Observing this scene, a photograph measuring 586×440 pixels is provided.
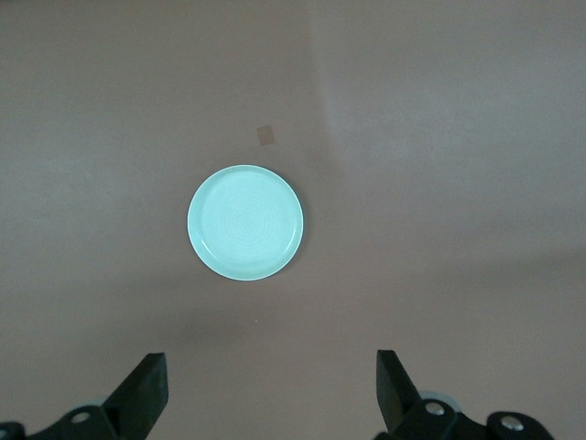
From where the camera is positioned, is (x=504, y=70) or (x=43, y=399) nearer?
(x=504, y=70)

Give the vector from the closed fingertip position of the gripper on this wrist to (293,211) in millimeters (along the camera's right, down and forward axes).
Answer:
(6, -83, 410)

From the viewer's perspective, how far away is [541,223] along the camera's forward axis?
0.570 m

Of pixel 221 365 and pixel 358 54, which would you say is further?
pixel 221 365

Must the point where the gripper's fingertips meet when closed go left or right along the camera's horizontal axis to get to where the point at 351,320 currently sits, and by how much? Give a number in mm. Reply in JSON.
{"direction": "right", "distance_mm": 103}

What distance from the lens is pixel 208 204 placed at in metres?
0.576

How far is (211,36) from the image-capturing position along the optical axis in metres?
0.551

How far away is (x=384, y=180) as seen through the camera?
57.0 centimetres

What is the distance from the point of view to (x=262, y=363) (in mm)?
600

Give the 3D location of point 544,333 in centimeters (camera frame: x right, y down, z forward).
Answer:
(41.7, 18.3, 59.0)

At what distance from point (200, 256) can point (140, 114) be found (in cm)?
24.6

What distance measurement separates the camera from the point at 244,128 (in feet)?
1.854

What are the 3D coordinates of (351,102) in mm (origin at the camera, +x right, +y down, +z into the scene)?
(87, -192, 559)

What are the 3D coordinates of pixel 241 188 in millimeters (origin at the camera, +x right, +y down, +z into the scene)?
(-88, -57, 573)

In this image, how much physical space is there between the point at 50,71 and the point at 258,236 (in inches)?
16.57

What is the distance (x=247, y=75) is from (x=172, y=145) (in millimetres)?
163

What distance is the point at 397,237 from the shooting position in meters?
0.578

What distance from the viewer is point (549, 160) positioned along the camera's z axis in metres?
0.562

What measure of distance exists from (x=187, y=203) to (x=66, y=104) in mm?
249

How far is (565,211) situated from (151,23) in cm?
72.3

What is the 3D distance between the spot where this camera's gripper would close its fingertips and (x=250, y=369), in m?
0.480

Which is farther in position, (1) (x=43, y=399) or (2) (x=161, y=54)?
(1) (x=43, y=399)

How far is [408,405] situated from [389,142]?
1.649ft

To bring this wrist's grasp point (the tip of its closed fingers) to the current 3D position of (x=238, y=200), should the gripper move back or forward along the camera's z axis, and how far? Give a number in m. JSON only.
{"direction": "forward", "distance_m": 0.411}

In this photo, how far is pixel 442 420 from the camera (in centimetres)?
9.8
